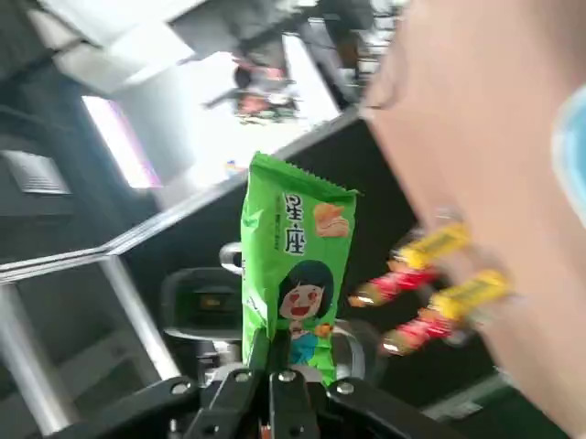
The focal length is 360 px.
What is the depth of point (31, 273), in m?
1.078
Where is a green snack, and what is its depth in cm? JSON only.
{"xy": [298, 215], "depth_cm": 14.4}
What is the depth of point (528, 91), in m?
0.457
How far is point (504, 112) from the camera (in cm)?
52.0
